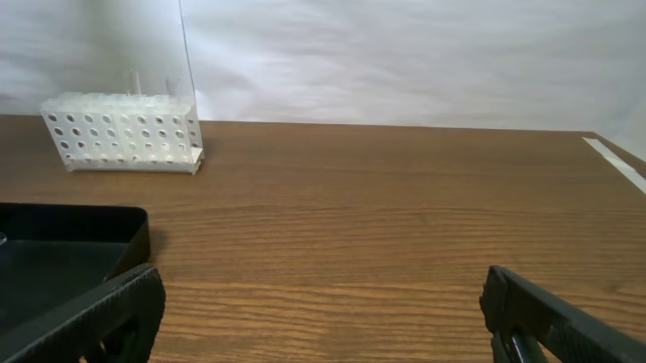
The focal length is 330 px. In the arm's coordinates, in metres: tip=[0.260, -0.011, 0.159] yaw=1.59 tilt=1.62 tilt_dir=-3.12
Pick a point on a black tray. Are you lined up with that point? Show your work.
Black tray: pixel (71, 210)
Spot straight below the gripper: below the image
Error right in the image ≈ -0.252 m
Error up in the image ≈ 0.172 m
Image right, in the arm's axes = (cos(yaw), sin(yaw)) = (cos(1.59), sin(1.59)) = (-0.019, 1.000)
Image up, in the arm's axes = (-sin(yaw), cos(yaw)) = (-1.000, -0.019)
Move = error right × image right + error up × image up = -0.252 × (-0.019, 1.000) + 0.172 × (-1.000, -0.019) = (-0.167, -0.255) m
Target = tip + move = (0.260, -0.011) + (-0.167, -0.255) = (0.093, -0.266) m
Distance to move = √((-0.167)² + (-0.255)²) = 0.305 m
Lined up (within 0.02 m)? 0.305 ≥ 0.02, so no
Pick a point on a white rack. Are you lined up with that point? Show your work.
White rack: pixel (123, 133)
Spot straight below the gripper: below the image
Error right in the image ≈ -0.278 m
Error up in the image ≈ 0.313 m
Image right, in the arm's axes = (cos(yaw), sin(yaw)) = (cos(1.59), sin(1.59)) = (-0.019, 1.000)
Image up, in the arm's axes = (-sin(yaw), cos(yaw)) = (-1.000, -0.019)
Move = error right × image right + error up × image up = -0.278 × (-0.019, 1.000) + 0.313 × (-1.000, -0.019) = (-0.308, -0.284) m
Target = tip + move = (0.260, -0.011) + (-0.308, -0.284) = (-0.048, -0.295) m
Distance to move = √((-0.308)² + (-0.284)²) = 0.419 m
Lined up (within 0.02 m)? 0.419 ≥ 0.02, so no
